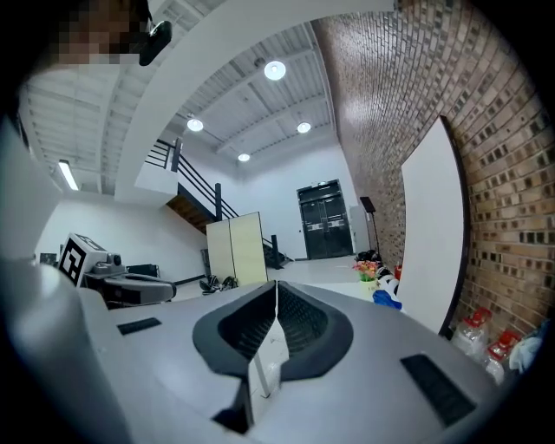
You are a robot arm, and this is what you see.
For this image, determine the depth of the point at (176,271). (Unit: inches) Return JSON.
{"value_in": 132.8}
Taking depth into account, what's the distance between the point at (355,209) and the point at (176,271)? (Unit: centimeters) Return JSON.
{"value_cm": 623.8}
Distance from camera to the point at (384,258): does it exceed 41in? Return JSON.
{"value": true}
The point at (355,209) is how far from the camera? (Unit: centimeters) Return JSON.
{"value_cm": 404.2}
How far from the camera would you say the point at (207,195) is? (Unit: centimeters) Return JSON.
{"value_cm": 439.0}
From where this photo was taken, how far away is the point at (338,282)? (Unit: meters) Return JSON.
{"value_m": 2.620}
